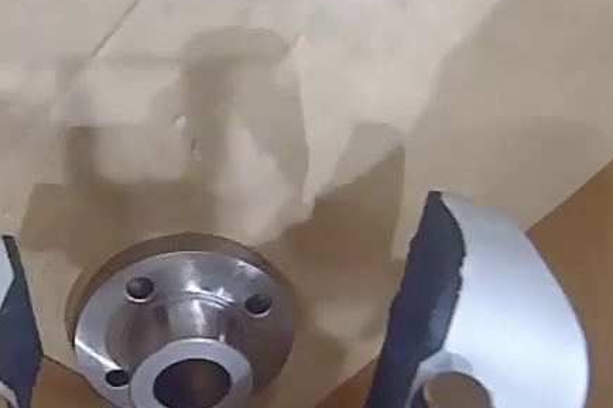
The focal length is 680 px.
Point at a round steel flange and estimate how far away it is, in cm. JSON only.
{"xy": [181, 328], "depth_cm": 16.2}
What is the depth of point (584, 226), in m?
0.162
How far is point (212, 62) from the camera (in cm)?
13.9
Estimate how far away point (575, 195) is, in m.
0.167
